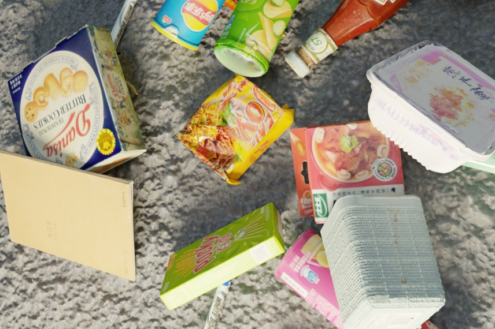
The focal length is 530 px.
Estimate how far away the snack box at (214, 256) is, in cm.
63.5
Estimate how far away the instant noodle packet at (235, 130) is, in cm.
68.1
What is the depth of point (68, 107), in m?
0.70
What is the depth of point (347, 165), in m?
0.59
